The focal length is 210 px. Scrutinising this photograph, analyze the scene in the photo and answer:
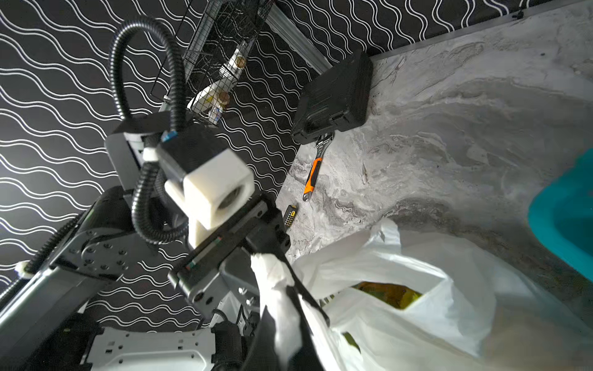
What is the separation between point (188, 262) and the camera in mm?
153

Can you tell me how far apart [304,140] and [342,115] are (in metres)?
0.165

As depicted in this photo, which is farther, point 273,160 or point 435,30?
point 273,160

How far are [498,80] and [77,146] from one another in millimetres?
825

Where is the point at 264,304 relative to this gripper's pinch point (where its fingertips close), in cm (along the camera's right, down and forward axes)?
(-1.0, -0.6, -1.3)

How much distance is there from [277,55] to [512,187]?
2.126 ft

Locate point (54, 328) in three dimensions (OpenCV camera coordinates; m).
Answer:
(-0.246, 0.144, 0.218)

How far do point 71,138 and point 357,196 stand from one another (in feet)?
2.111

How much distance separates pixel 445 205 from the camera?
0.323 metres

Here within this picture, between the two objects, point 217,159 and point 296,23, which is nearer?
point 217,159

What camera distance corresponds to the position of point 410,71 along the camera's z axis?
462 millimetres

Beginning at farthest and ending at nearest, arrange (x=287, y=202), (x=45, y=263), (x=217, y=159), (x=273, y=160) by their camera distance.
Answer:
(x=273, y=160), (x=287, y=202), (x=45, y=263), (x=217, y=159)

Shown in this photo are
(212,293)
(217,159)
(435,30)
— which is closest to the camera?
(217,159)

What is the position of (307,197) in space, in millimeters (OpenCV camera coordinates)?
(53, 38, 568)

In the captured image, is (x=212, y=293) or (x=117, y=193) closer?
(x=212, y=293)

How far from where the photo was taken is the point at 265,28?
63.6 centimetres

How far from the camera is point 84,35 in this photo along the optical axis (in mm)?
437

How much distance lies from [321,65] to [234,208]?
0.743 meters

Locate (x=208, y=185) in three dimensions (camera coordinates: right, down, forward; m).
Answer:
(-0.039, 0.001, 0.102)

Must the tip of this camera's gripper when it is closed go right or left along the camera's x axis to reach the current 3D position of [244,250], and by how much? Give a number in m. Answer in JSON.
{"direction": "left", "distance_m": 0.033}

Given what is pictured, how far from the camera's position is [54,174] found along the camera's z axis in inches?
18.04

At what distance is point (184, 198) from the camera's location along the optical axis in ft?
0.392

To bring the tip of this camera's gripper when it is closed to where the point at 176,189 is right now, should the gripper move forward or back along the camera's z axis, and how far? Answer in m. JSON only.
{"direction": "forward", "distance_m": 0.025}

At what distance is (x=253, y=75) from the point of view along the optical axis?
2.124ft

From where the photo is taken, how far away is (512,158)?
28.3 centimetres

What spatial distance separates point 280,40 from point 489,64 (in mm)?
541

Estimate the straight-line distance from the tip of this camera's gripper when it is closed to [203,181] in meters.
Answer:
0.067
